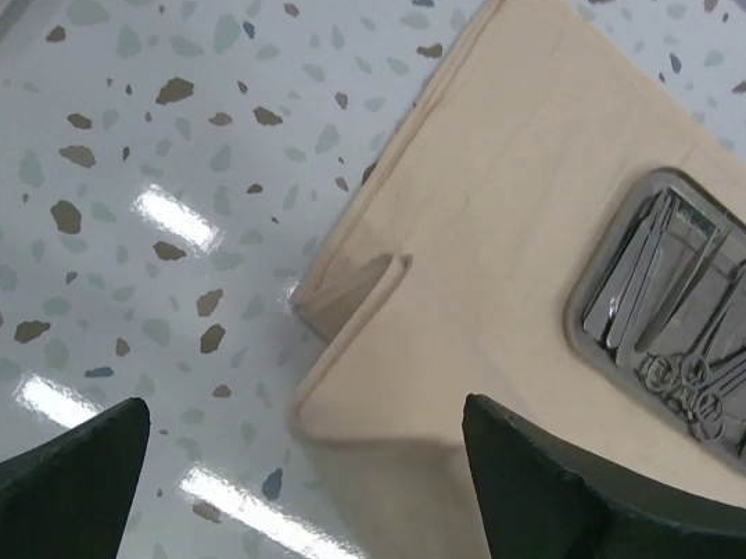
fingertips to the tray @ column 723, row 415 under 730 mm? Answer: Yes.
